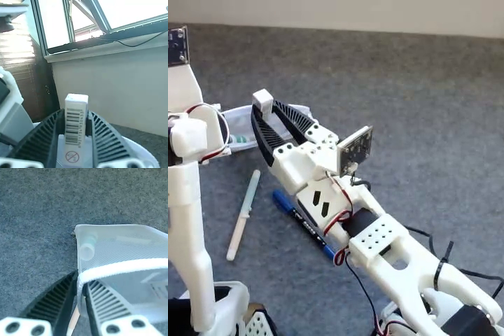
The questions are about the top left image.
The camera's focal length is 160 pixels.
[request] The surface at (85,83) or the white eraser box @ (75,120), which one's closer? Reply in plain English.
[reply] Comparing how far the white eraser box @ (75,120) and the surface at (85,83) are from the camera, the nearer is the white eraser box @ (75,120).
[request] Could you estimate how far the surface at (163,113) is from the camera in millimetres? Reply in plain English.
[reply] Looking through the camera, the surface at (163,113) is about 424 mm away.
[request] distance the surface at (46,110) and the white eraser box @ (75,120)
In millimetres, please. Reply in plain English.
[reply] The distance of the surface at (46,110) from the white eraser box @ (75,120) is about 648 mm.
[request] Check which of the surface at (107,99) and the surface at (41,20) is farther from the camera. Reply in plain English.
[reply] In terms of distance to the camera, between the surface at (107,99) and the surface at (41,20) the larger belongs to the surface at (41,20).
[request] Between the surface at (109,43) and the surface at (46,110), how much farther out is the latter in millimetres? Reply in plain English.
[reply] The surface at (46,110) is more remote from the camera than the surface at (109,43) by 311 mm.
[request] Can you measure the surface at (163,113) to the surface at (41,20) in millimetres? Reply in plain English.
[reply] Taking depth into account, the surface at (163,113) and the surface at (41,20) are 583 mm apart.
